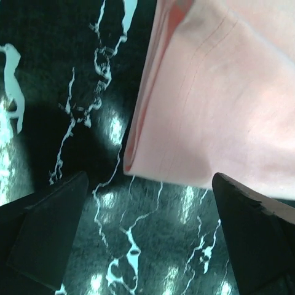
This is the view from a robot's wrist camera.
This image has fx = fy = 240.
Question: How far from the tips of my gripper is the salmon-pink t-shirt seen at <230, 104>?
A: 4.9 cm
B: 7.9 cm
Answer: B

